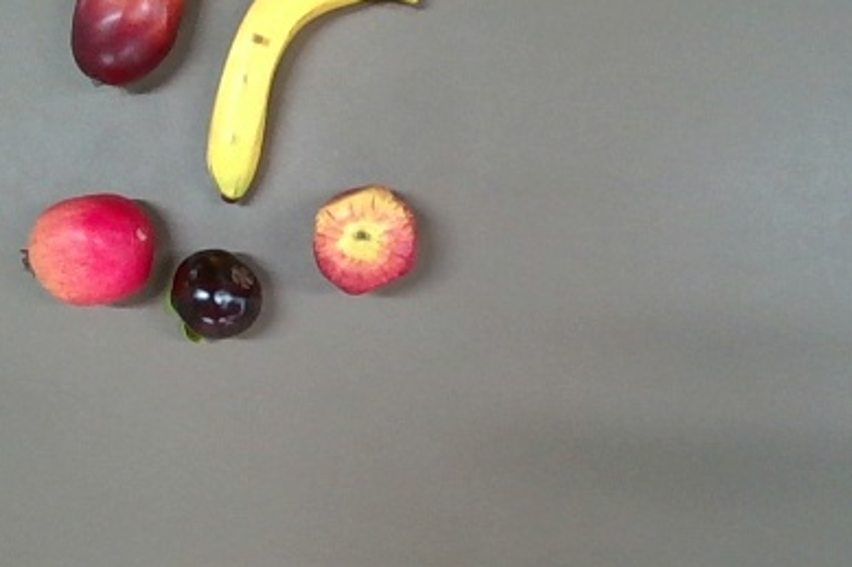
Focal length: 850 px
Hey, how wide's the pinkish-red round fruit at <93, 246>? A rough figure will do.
Approximately 8 cm.
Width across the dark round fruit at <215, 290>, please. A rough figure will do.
Approximately 6 cm.
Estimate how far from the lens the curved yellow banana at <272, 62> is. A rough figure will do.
Approximately 55 cm.
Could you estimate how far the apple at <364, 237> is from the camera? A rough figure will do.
Approximately 53 cm.
